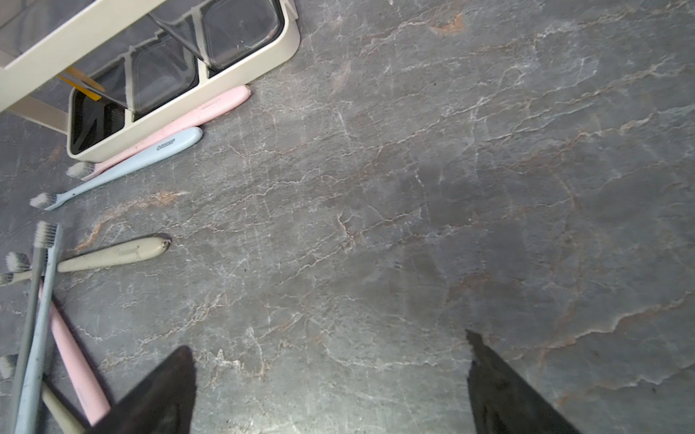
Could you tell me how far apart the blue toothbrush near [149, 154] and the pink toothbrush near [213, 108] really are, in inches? 2.6
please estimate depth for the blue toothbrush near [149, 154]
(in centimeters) 24.9
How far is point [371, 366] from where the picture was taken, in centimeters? 18.0
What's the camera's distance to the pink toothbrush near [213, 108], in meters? 0.238
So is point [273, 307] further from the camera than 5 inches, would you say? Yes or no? yes
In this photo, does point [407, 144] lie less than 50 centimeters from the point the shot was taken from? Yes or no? yes
